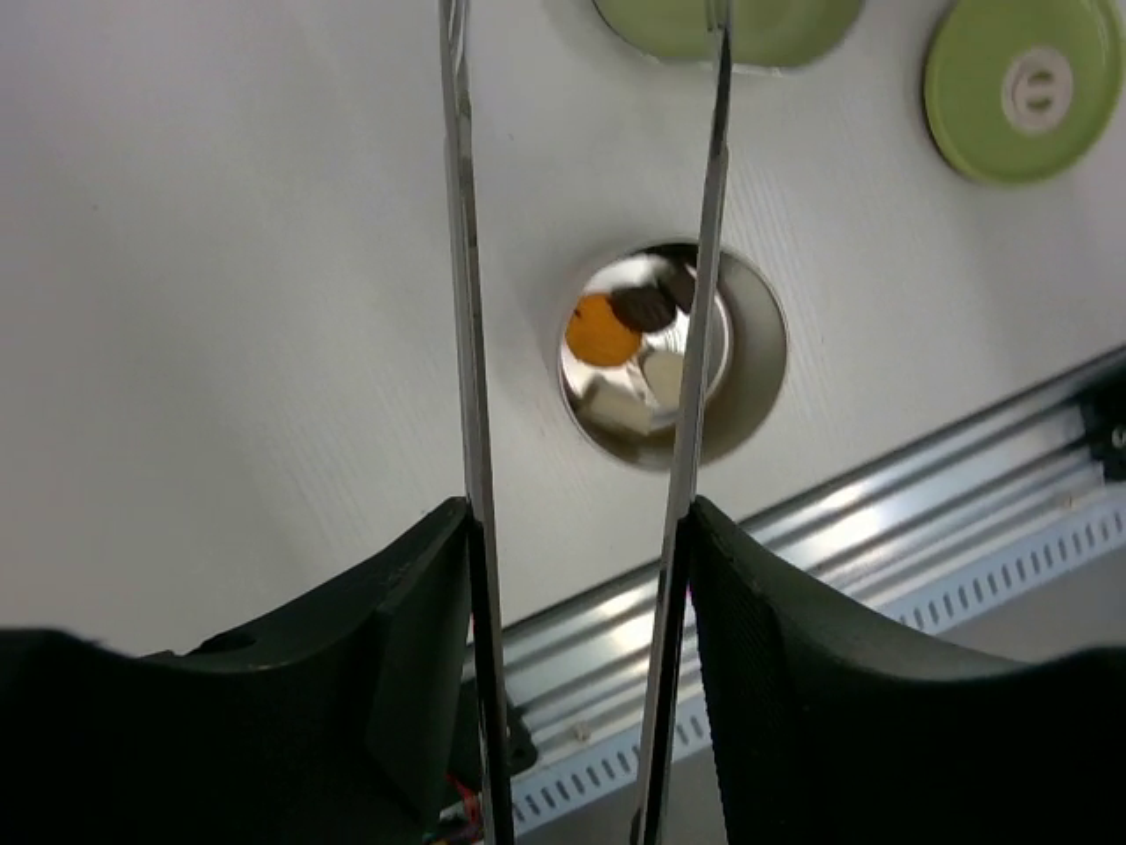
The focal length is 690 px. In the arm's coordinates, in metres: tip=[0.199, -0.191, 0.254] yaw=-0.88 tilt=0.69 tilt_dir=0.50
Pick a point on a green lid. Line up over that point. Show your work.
Green lid: pixel (1023, 87)
Where the gripper would land: (515, 372)
Error right in the picture: about 0.286 m
Error up in the picture: about 0.156 m
Picture right, in the arm's axes = (cos(yaw), sin(yaw)) = (cos(-0.88), sin(-0.88)) = (0.637, -0.771)
Picture up, in the arm's axes = (-sin(yaw), cos(yaw)) = (0.771, 0.637)
Move = error right * picture right + error up * picture up = 0.286 * (0.637, -0.771) + 0.156 * (0.771, 0.637) = (0.302, -0.121) m
New position = tip + move = (0.199, -0.191) + (0.302, -0.121) = (0.501, -0.312) m
Length of the move = sqrt(0.302^2 + (-0.121)^2) = 0.325 m
Lined up before the move (within 0.02 m)? 0.325 >= 0.02, so no
